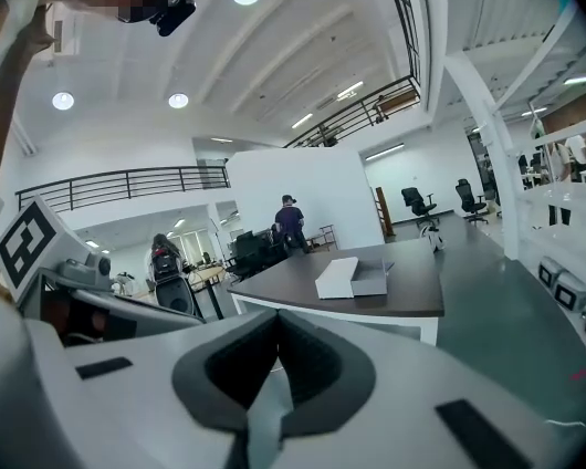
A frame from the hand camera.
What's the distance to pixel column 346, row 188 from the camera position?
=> roughly 328.2 centimetres
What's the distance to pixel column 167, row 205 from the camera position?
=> roughly 392.8 centimetres
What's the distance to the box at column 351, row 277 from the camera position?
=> roughly 63.3 centimetres
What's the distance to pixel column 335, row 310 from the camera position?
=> roughly 59.5 centimetres
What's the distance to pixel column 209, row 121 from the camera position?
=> roughly 529.9 centimetres
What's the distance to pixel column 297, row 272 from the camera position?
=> roughly 115.9 centimetres
